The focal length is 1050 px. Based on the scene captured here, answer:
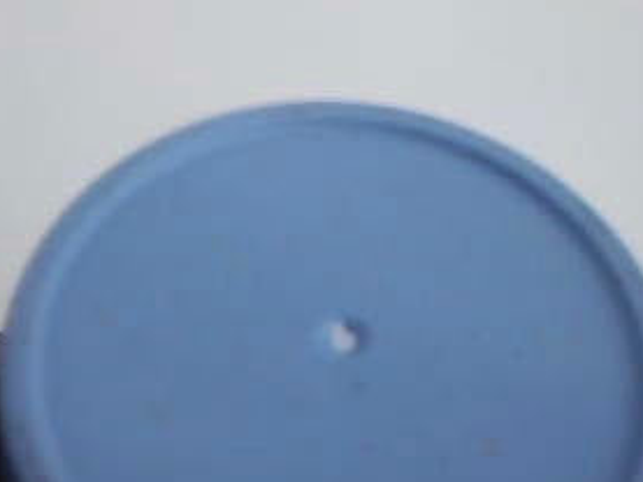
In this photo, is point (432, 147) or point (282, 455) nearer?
point (282, 455)

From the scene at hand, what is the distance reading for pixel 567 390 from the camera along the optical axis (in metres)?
0.086

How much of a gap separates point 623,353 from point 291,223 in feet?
0.099

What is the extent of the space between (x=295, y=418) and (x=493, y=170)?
33 millimetres

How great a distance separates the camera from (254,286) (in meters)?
0.090

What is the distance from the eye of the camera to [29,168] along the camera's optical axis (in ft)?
1.903

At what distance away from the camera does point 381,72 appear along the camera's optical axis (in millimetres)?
637

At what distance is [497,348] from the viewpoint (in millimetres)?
88

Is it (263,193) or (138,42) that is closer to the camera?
(263,193)

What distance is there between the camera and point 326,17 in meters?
0.593

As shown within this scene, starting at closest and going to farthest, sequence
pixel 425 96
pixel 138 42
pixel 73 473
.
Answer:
pixel 73 473
pixel 138 42
pixel 425 96

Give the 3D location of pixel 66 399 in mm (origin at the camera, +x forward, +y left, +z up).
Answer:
(83, 20, -12)

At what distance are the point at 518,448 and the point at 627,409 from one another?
0.010 m

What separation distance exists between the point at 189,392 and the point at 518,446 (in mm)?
26

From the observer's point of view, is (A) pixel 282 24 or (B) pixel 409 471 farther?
(A) pixel 282 24

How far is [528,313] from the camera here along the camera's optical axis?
9.0cm

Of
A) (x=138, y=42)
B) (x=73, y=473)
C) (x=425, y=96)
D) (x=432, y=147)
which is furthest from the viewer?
(x=425, y=96)

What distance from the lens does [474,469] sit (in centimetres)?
8.1

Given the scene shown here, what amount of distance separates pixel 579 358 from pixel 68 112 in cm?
51.0

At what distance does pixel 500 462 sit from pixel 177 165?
0.129 feet

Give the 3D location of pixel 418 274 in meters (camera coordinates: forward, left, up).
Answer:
(0.092, -0.008, -0.003)

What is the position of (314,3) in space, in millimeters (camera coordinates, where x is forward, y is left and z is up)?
(584, 4, 134)

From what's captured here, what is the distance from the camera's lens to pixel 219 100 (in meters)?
0.602
